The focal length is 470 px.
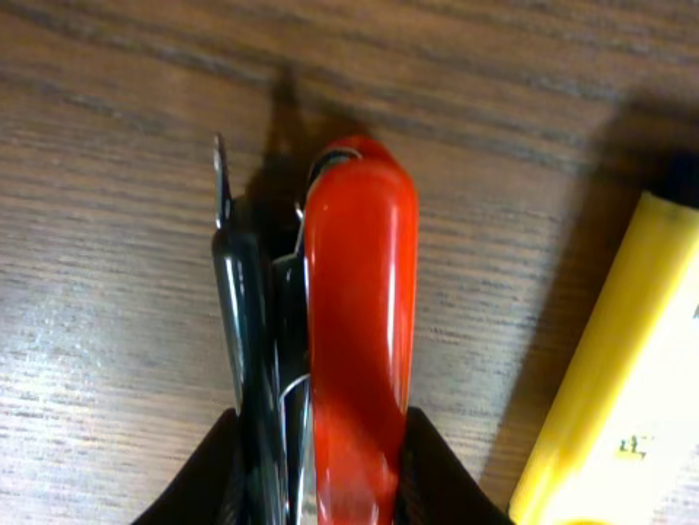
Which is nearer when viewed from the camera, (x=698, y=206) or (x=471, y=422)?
(x=698, y=206)

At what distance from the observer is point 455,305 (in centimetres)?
9.2

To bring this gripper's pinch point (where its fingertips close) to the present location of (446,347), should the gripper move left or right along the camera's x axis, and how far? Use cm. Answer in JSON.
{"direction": "right", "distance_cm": 2.5}

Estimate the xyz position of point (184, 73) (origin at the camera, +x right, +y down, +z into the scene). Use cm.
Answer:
(-2.6, -3.0, 7.4)

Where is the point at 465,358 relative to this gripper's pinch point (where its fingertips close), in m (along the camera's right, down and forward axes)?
(0.029, -0.015, 0.002)

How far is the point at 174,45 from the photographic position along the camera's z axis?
7.3 cm

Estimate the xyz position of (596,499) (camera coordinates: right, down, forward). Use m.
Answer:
(0.048, 0.046, 0.094)

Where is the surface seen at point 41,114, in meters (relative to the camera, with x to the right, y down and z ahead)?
(-0.051, -0.024, 0.075)

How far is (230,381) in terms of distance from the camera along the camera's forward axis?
0.316ft

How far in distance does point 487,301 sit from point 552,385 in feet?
0.08

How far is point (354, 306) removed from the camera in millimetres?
66

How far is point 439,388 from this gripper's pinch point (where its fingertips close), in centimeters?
2.6

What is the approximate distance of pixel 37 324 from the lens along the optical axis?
9.0 cm

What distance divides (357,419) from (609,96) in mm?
66

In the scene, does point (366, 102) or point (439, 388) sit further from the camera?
point (439, 388)

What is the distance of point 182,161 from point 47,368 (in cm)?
5.3

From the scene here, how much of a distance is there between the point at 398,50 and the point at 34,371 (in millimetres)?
93

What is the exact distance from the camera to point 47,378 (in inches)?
3.72

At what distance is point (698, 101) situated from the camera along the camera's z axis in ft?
0.26

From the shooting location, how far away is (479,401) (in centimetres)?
10.1

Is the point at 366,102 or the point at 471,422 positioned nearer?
the point at 366,102

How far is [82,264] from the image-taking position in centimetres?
8.5

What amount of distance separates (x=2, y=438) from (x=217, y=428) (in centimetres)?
5.8

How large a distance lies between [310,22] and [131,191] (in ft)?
0.14
